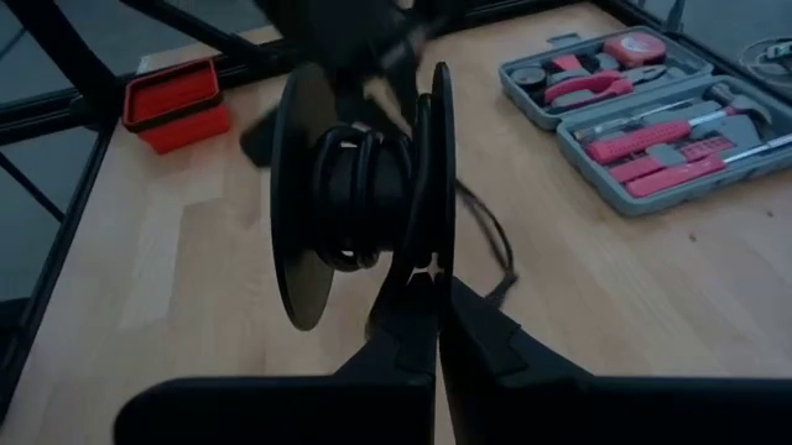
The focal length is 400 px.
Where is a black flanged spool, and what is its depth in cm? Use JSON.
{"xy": [361, 204], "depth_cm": 10.1}
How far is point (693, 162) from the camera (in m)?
0.360
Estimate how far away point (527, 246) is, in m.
0.344
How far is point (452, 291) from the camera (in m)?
0.093
